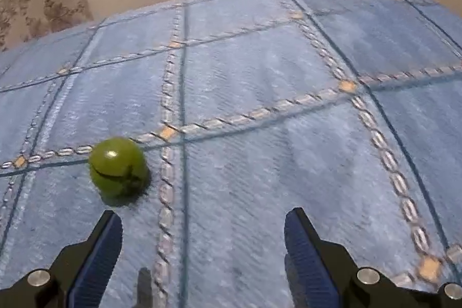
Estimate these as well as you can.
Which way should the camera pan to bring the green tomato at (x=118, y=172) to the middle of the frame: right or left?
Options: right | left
left
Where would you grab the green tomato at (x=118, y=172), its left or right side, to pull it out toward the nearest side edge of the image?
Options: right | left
left
